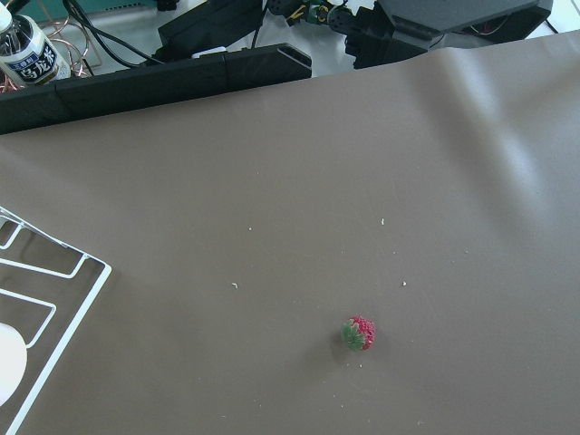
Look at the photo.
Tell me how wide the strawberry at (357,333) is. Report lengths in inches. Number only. 1.2
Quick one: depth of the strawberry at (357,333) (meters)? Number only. 0.397
